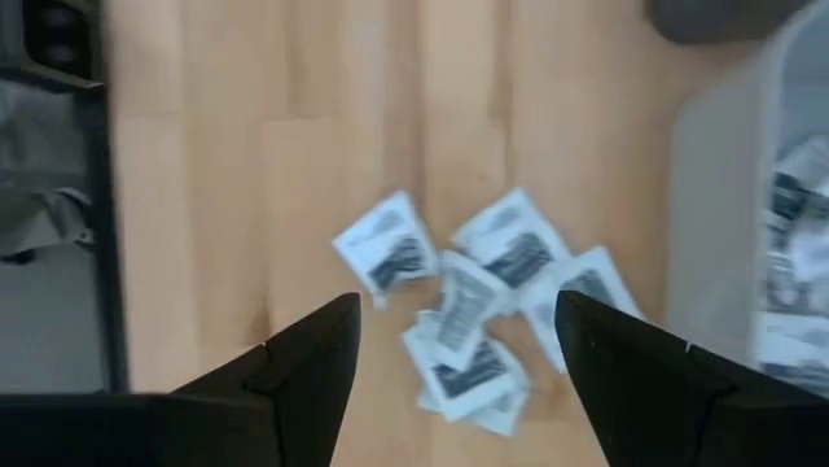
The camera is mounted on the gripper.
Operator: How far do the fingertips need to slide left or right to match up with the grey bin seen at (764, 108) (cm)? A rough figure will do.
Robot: right: 11
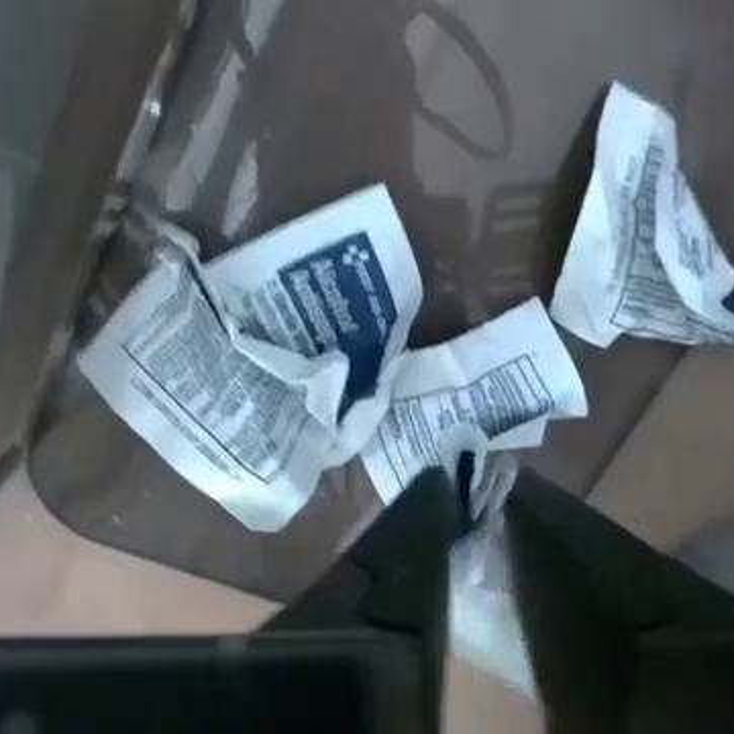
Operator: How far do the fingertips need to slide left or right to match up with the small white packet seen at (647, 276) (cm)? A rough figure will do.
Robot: right: 3
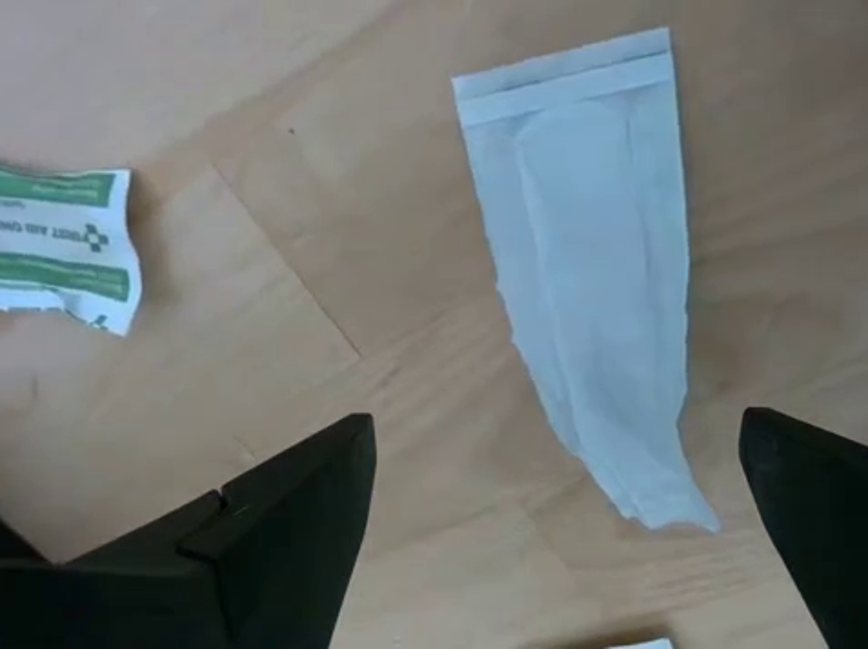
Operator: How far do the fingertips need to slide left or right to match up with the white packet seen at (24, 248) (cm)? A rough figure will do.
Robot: left: 10
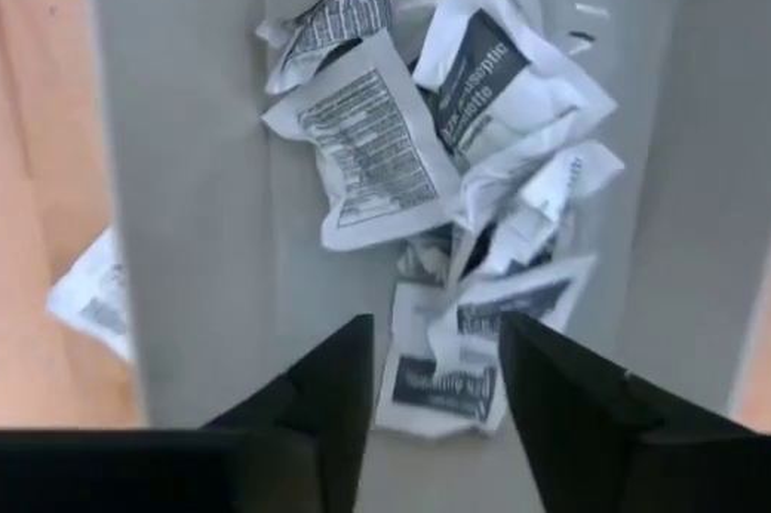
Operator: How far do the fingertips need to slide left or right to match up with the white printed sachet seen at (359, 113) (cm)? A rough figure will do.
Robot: left: 2
